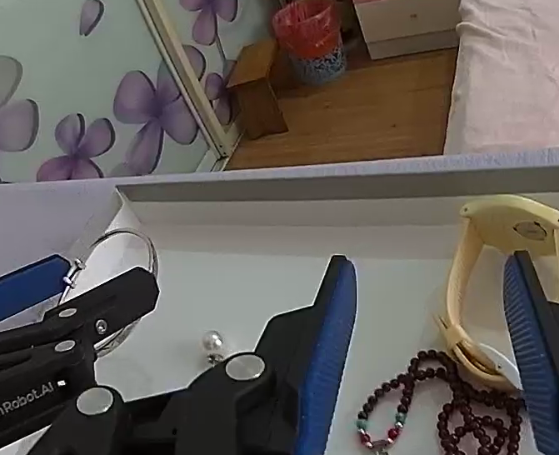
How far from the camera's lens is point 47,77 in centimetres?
115.8

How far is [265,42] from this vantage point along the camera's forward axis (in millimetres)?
1867

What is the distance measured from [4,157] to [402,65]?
1379 mm

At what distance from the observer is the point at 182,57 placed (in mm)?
1560

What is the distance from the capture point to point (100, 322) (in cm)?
17.5

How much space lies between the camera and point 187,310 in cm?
27.8

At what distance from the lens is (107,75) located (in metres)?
1.340

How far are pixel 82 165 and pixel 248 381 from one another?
1.310 m

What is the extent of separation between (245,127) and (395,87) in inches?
21.78

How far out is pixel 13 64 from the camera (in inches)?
41.93

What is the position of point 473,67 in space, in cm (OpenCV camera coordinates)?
(35.3, -29.6, 86.7)

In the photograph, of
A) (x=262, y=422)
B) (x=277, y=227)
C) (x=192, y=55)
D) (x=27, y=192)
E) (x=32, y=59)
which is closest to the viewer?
(x=262, y=422)

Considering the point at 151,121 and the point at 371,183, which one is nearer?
the point at 371,183

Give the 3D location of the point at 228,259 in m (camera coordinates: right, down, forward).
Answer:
(-0.029, 0.018, 0.293)

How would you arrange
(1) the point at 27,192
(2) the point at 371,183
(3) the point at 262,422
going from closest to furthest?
(3) the point at 262,422 < (2) the point at 371,183 < (1) the point at 27,192

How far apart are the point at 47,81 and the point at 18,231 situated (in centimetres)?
87.9

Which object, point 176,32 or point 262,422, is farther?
point 176,32

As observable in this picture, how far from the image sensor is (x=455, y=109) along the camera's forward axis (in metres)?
0.836

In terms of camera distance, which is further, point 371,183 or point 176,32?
point 176,32

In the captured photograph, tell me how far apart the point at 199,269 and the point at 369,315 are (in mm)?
111

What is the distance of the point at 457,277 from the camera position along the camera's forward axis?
0.635 feet

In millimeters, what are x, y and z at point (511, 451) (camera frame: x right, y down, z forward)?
(74, 82, 156)

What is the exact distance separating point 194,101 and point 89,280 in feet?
4.644
